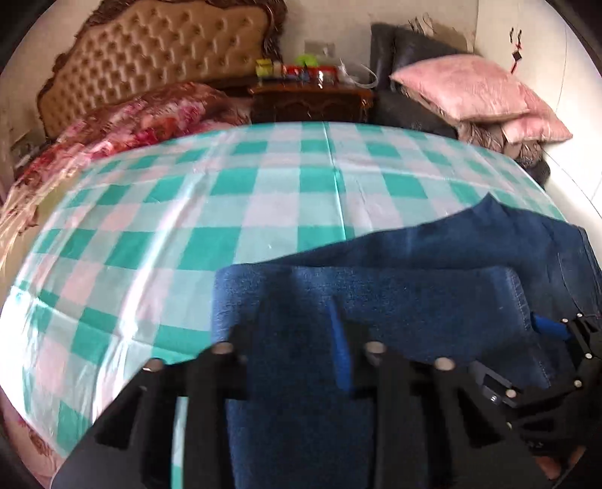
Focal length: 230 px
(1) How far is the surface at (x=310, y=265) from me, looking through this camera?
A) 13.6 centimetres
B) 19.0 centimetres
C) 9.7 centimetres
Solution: B) 19.0 centimetres
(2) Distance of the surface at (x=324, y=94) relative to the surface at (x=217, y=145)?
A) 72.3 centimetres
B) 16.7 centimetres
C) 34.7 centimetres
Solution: A) 72.3 centimetres
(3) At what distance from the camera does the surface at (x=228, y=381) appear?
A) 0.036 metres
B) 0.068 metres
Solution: B) 0.068 metres
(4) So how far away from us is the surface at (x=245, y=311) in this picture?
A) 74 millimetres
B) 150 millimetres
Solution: B) 150 millimetres
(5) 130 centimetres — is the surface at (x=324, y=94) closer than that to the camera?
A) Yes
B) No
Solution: A) Yes
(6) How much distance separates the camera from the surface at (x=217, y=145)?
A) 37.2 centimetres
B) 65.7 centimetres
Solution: A) 37.2 centimetres
